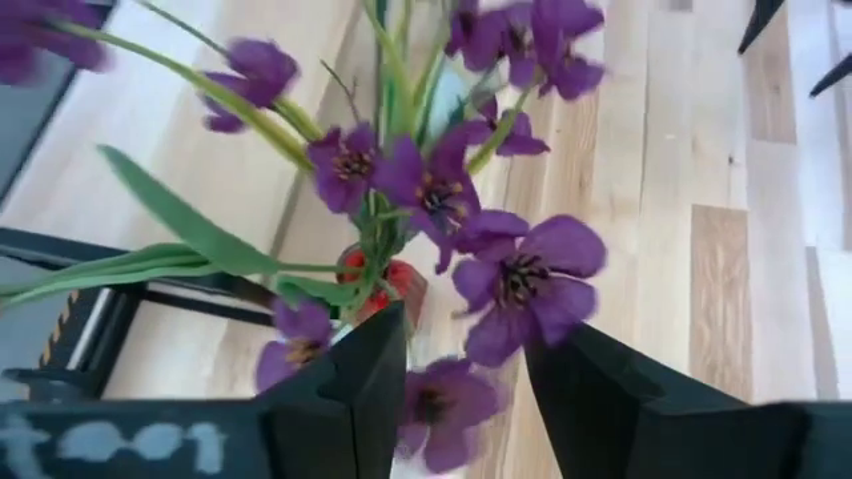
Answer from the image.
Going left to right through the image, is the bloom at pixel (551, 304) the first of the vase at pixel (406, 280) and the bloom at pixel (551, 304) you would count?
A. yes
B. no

B

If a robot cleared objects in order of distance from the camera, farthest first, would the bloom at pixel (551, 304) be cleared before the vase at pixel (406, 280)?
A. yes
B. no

B

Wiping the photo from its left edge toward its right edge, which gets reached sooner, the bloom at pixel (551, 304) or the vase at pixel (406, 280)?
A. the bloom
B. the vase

B

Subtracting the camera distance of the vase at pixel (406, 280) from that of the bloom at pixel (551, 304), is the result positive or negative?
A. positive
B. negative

B

